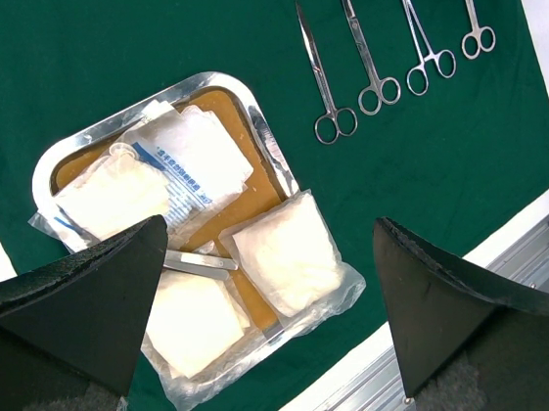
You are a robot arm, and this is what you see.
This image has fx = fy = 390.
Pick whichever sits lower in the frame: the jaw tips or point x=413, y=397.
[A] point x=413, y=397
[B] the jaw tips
A
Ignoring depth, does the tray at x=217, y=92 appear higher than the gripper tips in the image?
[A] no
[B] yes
B
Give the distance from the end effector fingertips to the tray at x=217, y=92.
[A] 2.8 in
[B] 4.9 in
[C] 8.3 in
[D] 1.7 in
C
